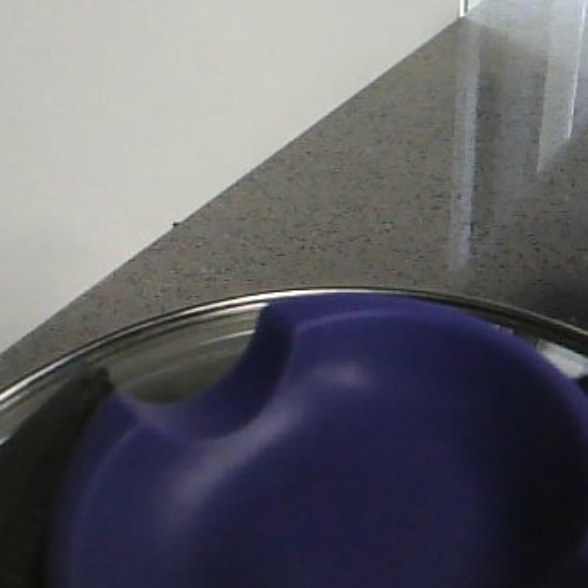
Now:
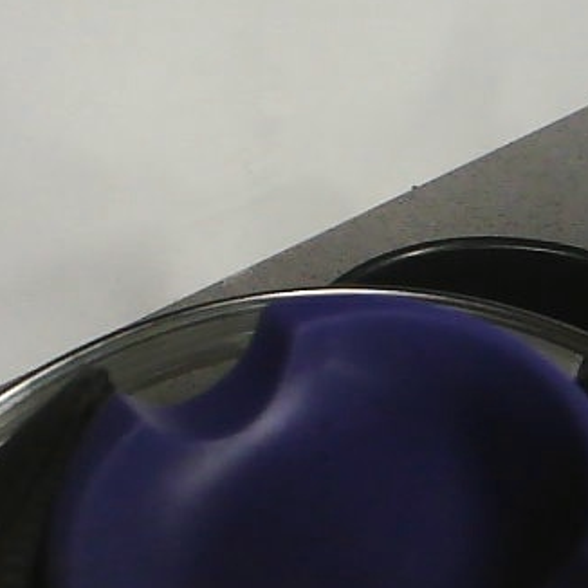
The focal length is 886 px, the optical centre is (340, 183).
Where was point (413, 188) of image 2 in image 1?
[174, 226]
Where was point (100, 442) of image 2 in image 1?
on the gripper
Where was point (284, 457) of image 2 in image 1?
moved
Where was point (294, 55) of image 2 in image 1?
out of view
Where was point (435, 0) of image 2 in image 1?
out of view
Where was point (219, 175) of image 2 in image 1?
out of view
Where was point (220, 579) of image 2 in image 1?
on the gripper
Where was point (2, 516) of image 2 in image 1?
on the gripper
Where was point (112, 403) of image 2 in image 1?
on the gripper
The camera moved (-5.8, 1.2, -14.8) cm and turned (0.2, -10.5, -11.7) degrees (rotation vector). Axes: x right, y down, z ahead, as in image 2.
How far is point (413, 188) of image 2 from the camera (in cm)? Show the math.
Match in image 1: (174, 226)
Lens distortion: small
Without the rotation = (174, 226) rotated by (-0.2, 10.5, 11.7) degrees = (332, 211)
Parallax in x = 332 - 413 = -81 px
Pixels from centre = 332 - 340 = -8 px
Depth = (focal length * move right - pixels from centre * move ahead) / parallax = (886 * (-5.8) - (-8) * (-14.8)) / (-81) = (-5138.8 - 118.4) / (-81) = -5257.2 / (-81) = 64.9 cm
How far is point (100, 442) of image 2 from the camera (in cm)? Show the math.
Match in image 1: it moves with the camera, so can't triangulate
Estimated depth ≈ 9.5 cm
